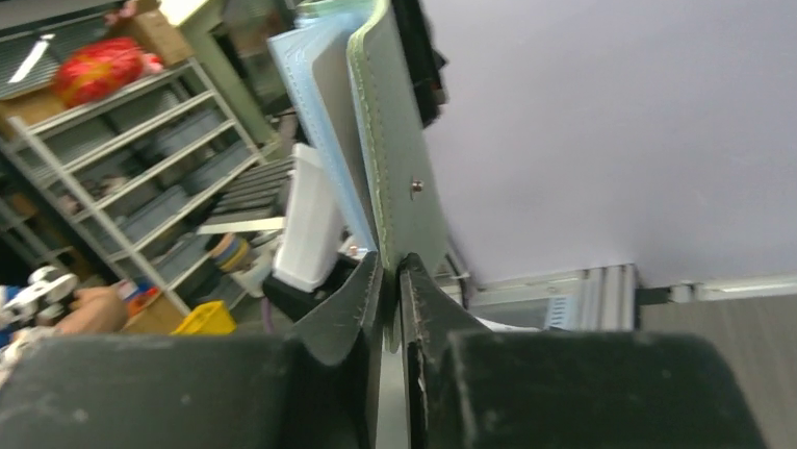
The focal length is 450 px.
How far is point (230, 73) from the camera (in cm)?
436.3
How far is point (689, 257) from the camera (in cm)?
69.0
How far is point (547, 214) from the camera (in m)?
0.75
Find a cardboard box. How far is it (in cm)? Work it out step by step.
Location: (35, 104)
Opposite edges: (17, 94), (33, 124)
Span in the image = sqrt((33 - 17)**2 + (124 - 94)**2) = 34 px
Real span ~ 22.4 cm
Depth = focal length * real span / span in the image = 450 * 22.4 / 34 = 296.5 cm
